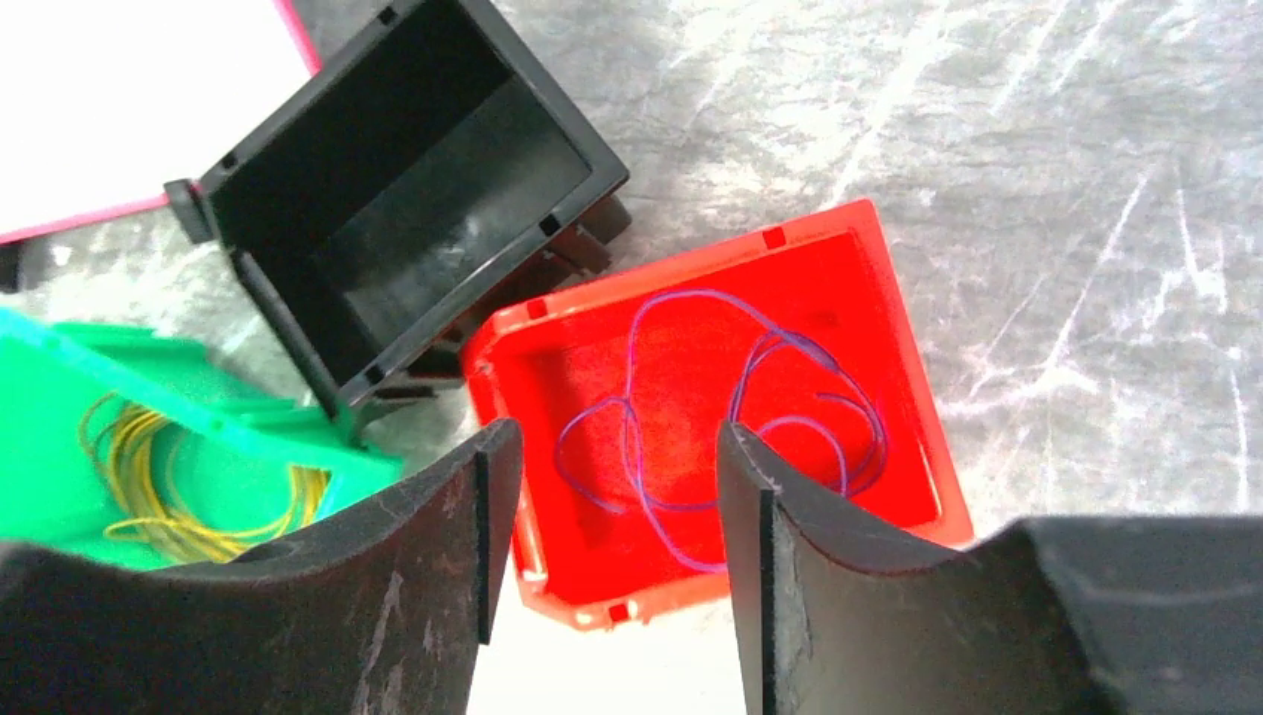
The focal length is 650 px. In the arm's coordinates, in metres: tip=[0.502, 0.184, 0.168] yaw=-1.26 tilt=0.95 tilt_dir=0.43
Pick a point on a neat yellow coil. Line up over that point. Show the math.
Neat yellow coil: pixel (160, 522)
Spot straight below the gripper: (690, 417)
Error right in the image ≈ -0.281 m
Error up in the image ≈ -0.056 m
Image right, in the arm's axes = (cos(yaw), sin(yaw)) = (cos(-1.26), sin(-1.26)) = (0.306, -0.952)
Image up, in the arm's axes = (-sin(yaw), cos(yaw)) = (0.952, 0.306)
Move = error right * image right + error up * image up = -0.281 * (0.306, -0.952) + (-0.056) * (0.952, 0.306) = (-0.139, 0.250) m
Goal = tip + move = (0.502, 0.184) + (-0.139, 0.250) = (0.363, 0.434) m
Distance to move = sqrt((-0.139)^2 + 0.250^2) = 0.286 m
Lined up already (within 0.02 m)? 0.286 >= 0.02, so no
